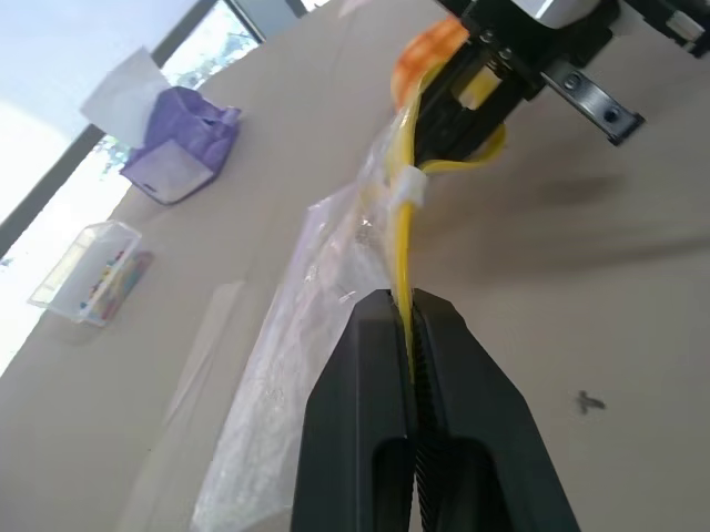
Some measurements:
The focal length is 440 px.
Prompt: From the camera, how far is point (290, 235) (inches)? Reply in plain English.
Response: The camera is separated from point (290, 235) by 11.9 in.

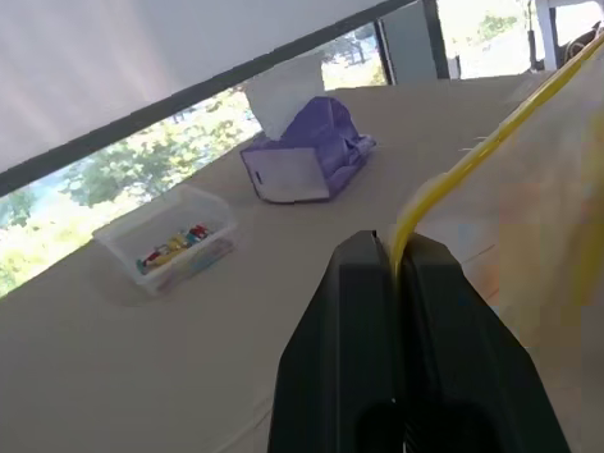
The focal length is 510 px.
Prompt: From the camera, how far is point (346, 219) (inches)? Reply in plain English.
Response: The camera is separated from point (346, 219) by 17.6 in.

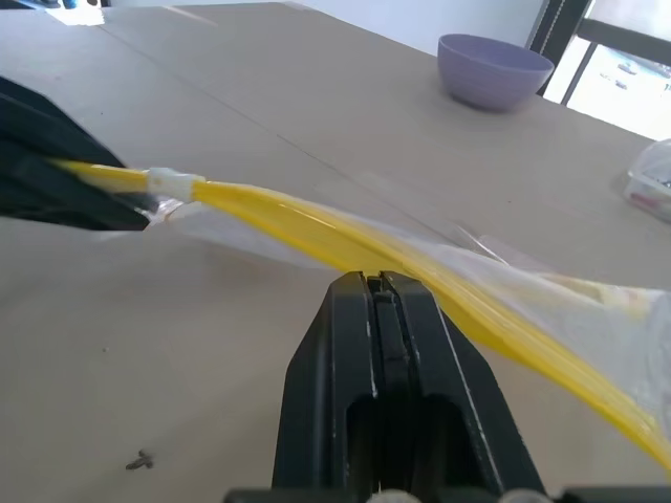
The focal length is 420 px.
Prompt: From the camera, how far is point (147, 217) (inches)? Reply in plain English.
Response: The camera is separated from point (147, 217) by 5.2 in.

